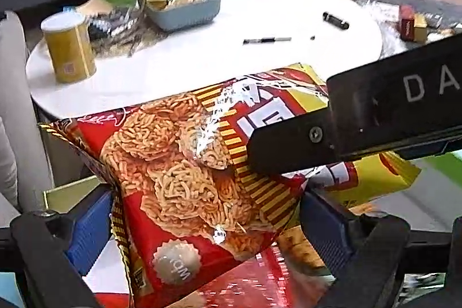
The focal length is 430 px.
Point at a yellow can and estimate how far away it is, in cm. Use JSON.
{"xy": [64, 30], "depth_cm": 73.8}
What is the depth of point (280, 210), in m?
0.142
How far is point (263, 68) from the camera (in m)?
0.759
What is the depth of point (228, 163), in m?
0.148
